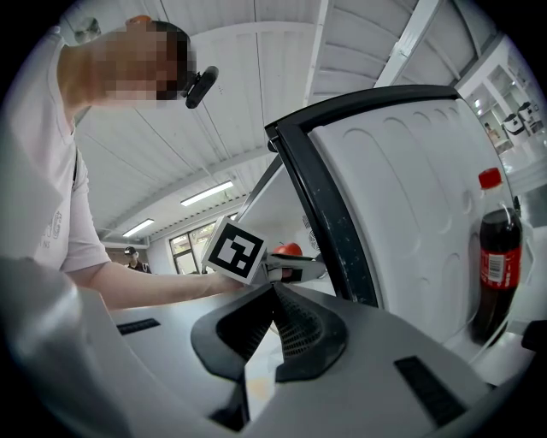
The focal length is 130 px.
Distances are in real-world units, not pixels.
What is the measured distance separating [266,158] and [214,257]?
2.866 m

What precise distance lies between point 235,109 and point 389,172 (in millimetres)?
2002

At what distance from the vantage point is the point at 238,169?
2658mm

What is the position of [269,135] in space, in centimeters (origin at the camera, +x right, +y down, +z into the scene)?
(-0.6, -10.2, 14.1)

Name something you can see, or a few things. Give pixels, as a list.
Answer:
- cola bottle (497, 257)

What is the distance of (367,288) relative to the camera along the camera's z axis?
0.302 ft

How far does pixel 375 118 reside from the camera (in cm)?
10.2

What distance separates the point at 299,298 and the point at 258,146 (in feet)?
8.573

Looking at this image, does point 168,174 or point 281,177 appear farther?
point 168,174

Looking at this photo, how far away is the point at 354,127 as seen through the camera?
10.7 cm

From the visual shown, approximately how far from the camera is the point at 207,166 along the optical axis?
86.20 inches

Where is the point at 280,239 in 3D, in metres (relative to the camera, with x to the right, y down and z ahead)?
(0.026, 0.089, 0.550)

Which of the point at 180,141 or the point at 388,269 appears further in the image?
the point at 180,141

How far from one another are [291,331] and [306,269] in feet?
0.409

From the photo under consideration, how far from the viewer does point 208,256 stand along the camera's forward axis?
140 millimetres

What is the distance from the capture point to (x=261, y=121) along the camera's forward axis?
173.2 centimetres

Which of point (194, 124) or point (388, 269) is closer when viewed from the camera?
point (388, 269)

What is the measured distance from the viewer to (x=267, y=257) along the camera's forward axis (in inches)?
7.36
